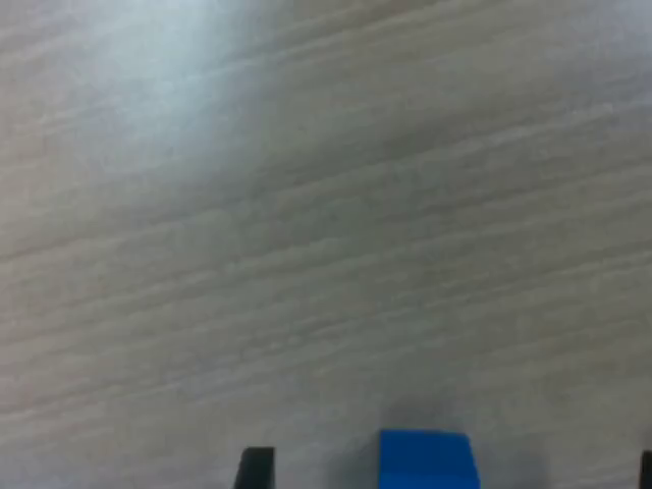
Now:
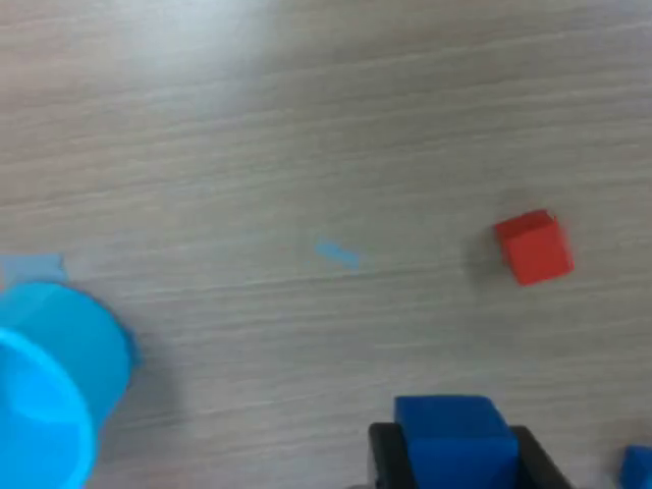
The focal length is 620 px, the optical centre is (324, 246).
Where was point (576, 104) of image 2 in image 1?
out of view
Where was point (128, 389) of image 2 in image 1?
out of view
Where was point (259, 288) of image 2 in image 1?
out of view
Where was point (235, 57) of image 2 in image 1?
[215, 173]
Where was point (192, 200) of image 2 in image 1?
[165, 412]
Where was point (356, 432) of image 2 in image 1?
out of view
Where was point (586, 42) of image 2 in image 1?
out of view
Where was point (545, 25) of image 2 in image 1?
out of view
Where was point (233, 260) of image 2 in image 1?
out of view
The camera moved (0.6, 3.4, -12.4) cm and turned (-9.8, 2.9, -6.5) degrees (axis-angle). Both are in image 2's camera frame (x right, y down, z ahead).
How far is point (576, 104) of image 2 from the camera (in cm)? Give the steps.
Match in image 1: out of view, so can't triangulate
Depth ≈ 29.0 cm
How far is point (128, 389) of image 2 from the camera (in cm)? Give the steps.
Match in image 1: out of view, so can't triangulate
Depth ≈ 34.8 cm
